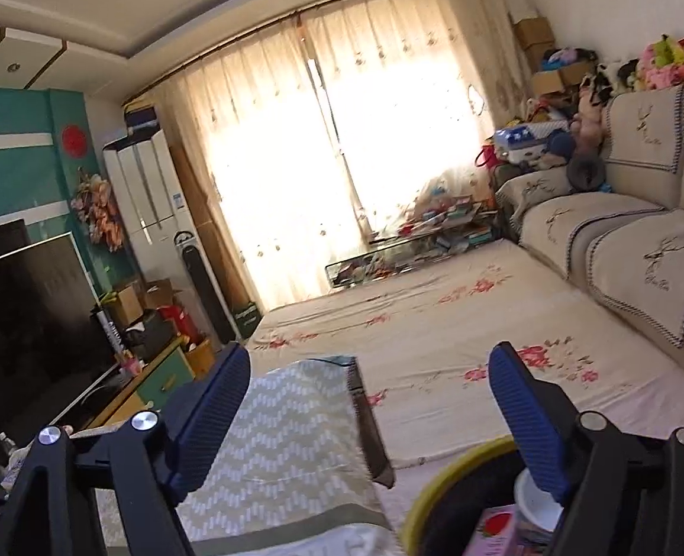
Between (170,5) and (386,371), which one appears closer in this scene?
(386,371)

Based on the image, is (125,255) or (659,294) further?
(125,255)

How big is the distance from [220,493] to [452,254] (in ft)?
7.454

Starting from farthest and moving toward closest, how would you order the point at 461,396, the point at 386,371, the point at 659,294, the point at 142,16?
the point at 142,16, the point at 386,371, the point at 461,396, the point at 659,294

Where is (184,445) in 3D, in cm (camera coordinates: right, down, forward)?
(-3.9, 4.1, 7.7)

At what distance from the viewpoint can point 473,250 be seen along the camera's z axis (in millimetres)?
2312

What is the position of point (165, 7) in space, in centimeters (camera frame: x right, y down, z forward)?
(-127.1, -181.0, 176.6)

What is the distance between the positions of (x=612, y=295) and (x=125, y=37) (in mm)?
3226

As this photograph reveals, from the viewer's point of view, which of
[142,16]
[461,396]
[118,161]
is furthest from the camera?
[118,161]

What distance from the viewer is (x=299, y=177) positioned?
271.9 cm

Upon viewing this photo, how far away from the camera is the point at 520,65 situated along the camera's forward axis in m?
2.219

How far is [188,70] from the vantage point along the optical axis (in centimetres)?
249.1

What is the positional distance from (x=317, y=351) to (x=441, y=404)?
0.814m

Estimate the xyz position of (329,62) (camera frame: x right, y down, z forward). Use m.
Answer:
(-0.116, -1.611, 2.401)

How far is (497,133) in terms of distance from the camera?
2.102 meters

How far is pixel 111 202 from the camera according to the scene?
7.243ft

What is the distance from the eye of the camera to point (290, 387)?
0.443 meters

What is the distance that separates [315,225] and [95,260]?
169.9 cm

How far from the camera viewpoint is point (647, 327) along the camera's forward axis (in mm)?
809

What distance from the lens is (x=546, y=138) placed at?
6.028 feet

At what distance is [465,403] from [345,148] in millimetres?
2115

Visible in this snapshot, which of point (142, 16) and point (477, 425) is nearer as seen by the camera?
point (477, 425)

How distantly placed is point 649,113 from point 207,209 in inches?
121.01
